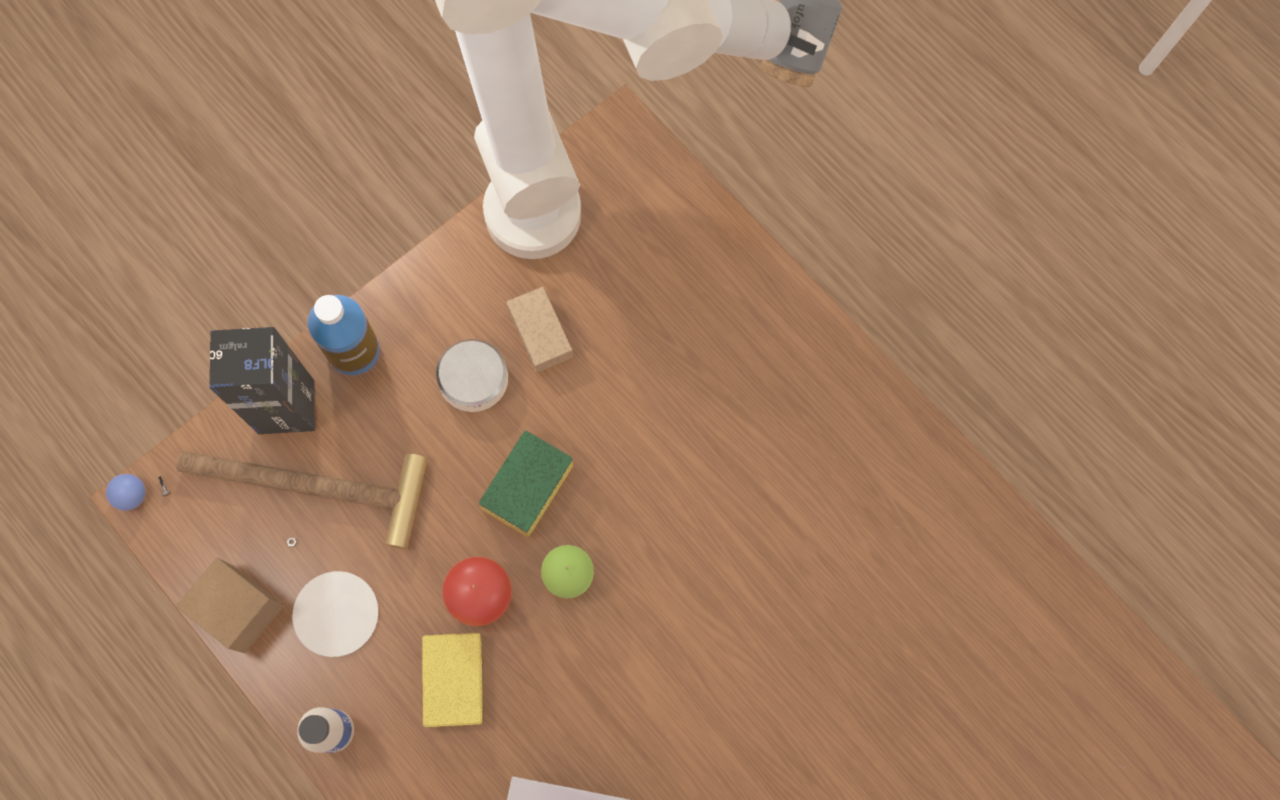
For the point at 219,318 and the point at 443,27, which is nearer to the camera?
the point at 219,318

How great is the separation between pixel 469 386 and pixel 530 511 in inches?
6.71

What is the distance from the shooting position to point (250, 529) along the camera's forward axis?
1499mm

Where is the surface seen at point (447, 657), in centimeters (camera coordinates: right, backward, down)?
(-21.9, -144.3, 29.4)

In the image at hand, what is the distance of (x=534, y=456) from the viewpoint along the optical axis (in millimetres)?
1495

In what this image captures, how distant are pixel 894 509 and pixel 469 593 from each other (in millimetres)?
519

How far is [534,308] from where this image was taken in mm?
1552

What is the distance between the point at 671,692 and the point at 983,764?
14.47 inches

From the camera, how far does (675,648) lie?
58.21 inches

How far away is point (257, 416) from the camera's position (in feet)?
4.76

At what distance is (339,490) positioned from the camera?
148.9cm

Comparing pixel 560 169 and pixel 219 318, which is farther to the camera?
pixel 219 318

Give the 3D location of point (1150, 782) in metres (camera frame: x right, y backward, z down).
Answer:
(0.587, -1.456, 0.440)

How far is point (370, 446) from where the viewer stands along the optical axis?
1.53 metres

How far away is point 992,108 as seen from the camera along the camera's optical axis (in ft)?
7.86

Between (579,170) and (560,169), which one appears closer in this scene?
(560,169)

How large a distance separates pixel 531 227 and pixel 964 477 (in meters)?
0.61

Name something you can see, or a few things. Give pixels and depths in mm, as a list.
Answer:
- bottle (325, 730): 1337 mm
- ball (125, 492): 1464 mm
